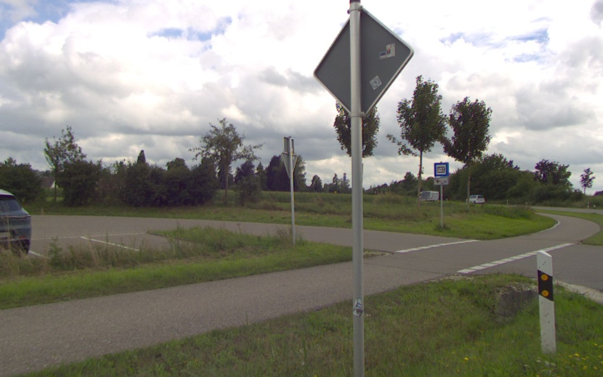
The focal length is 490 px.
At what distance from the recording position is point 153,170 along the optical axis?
29.5 metres

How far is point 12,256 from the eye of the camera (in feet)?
30.6

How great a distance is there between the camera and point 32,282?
25.7ft

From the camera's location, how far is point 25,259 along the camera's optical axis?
31.7 ft

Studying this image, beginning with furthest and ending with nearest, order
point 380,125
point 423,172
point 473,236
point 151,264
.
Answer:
point 380,125 → point 423,172 → point 473,236 → point 151,264

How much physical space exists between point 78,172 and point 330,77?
2834cm

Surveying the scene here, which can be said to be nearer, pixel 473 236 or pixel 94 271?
pixel 94 271

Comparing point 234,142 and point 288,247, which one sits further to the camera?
point 234,142

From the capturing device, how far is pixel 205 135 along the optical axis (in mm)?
29253

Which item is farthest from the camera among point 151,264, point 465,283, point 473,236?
point 473,236

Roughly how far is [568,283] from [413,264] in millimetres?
3188

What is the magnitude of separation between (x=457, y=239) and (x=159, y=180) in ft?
59.8

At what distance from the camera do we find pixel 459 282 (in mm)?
9385

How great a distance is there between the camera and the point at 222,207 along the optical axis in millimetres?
28923

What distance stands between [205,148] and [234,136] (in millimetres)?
1957

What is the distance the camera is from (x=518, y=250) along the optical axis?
15.0 metres

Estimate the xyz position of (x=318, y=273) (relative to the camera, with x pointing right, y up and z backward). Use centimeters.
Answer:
(33, -167, -1004)

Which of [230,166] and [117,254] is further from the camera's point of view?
[230,166]

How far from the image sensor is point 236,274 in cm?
971

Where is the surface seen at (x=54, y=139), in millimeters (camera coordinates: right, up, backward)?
(-15639, 2993, -29167)

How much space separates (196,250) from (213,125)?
17932mm

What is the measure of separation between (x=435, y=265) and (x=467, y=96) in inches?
869

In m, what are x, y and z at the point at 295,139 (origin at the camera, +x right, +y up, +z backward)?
(-0.20, 1.44, -14.92)
